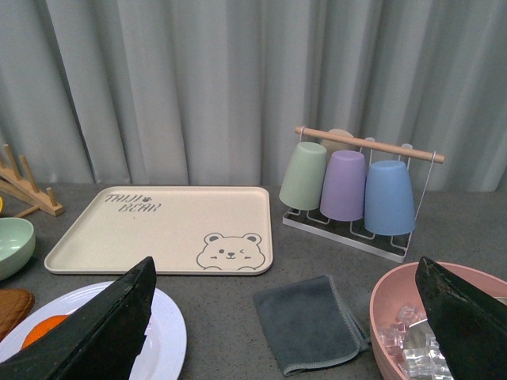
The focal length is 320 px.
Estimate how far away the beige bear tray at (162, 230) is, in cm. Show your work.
Actual span ≈ 39.0 cm
Edge pixels: (68, 230), (271, 231)
Span in the image = √((271 - 68)² + (231 - 230)²) = 203 px
Depth = focal length · actual span / span in the image = 320 · 39.0 / 203 = 61.5 cm
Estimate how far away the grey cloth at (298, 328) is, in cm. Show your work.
Actual span ≈ 12.3 cm
Edge pixels: (266, 338), (351, 312)
Span in the image = √((351 - 266)² + (338 - 312)²) = 89 px
Depth = focal length · actual span / span in the image = 320 · 12.3 / 89 = 44.2 cm
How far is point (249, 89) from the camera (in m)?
0.670
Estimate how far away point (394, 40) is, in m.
0.638
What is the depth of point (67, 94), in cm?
69.0
